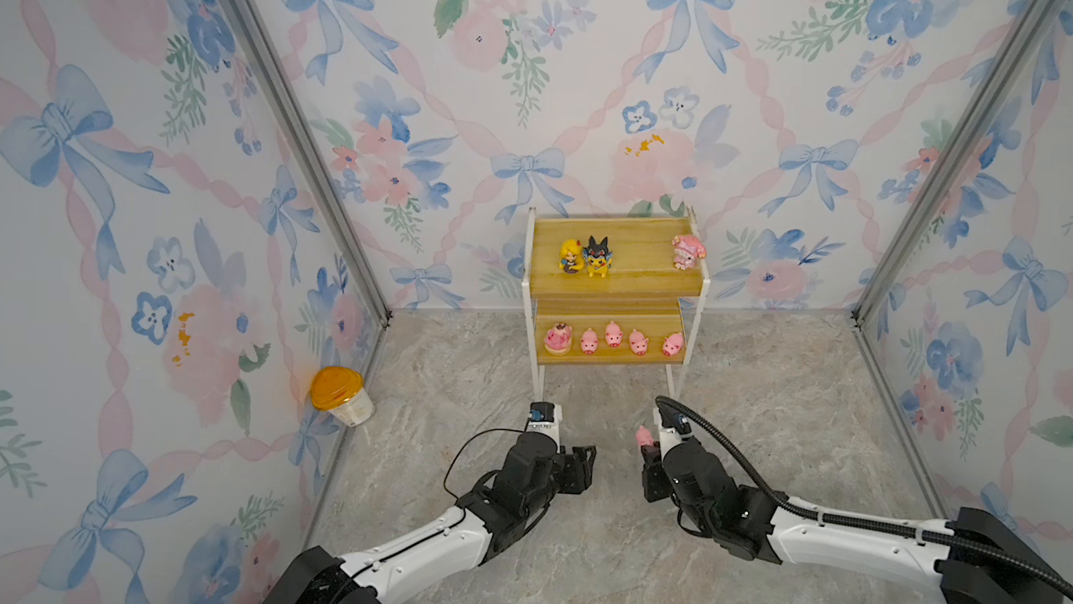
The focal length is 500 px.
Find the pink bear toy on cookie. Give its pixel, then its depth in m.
(558, 339), 0.927 m
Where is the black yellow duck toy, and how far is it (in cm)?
(598, 256), 77.9 cm
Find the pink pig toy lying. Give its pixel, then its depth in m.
(638, 344), 0.930 m
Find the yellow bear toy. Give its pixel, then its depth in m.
(572, 256), 0.802 m
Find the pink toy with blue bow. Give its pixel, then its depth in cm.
(688, 249), 78.8 cm
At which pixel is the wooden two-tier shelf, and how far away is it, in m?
(623, 291), 0.803 m
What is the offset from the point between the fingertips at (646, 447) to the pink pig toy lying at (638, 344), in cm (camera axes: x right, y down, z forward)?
-0.6, -17.7, 8.2
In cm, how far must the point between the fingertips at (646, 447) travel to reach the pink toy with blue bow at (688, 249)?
33.1
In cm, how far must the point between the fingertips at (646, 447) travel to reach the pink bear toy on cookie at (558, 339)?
25.5
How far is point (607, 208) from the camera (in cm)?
105.5
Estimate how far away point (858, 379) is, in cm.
111.6
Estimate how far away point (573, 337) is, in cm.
95.8
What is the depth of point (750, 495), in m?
0.643
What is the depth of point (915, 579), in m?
0.473
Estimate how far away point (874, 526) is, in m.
0.506
